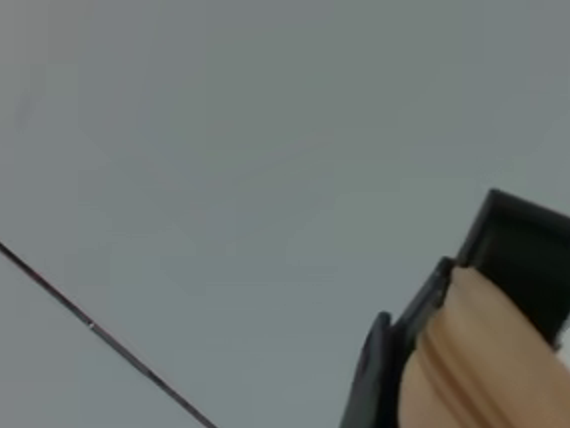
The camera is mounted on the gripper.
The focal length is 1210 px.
* **3D distance between pixel x=197, y=31 and pixel x=423, y=187 (mm):** 164
* **depth reading for pixel x=419, y=41 (mm):** 710
* **pixel x=97, y=79 z-depth (mm):** 684
